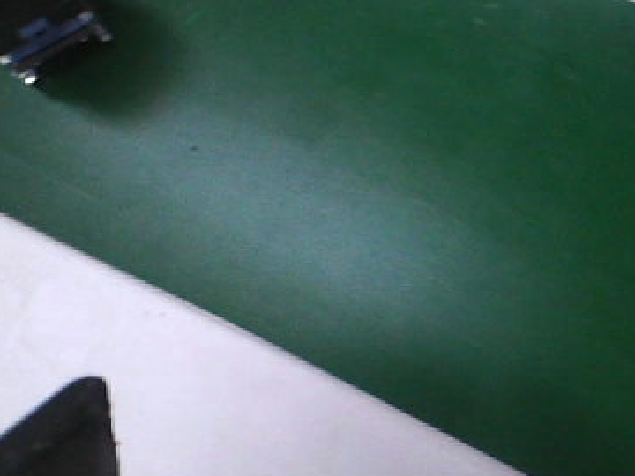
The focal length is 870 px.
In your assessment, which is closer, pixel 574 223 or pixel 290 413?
pixel 574 223

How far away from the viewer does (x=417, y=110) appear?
264mm

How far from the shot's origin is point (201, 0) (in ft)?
0.899

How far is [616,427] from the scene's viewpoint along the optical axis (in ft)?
0.811

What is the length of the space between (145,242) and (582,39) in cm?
14.7

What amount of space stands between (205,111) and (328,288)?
6.6 centimetres

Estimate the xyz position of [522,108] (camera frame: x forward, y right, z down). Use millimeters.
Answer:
(262, 63, -40)

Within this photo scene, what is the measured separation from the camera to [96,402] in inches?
4.21

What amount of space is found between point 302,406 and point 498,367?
95 millimetres

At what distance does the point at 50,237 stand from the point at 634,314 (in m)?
0.174

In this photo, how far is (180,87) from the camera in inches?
10.65

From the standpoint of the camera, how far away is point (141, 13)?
275 millimetres

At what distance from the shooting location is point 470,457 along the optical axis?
1.036 feet

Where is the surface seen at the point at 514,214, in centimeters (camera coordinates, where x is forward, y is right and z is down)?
(25.7, 5.9, -0.7)

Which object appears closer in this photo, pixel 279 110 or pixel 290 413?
pixel 279 110

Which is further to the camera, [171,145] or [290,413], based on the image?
[290,413]

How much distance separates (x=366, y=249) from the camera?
25.9 centimetres

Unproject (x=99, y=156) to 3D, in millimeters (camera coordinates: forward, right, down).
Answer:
(269, -65, -25)

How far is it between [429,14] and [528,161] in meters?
0.056

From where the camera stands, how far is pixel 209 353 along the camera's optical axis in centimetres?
32.8

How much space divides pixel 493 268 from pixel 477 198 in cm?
2.2
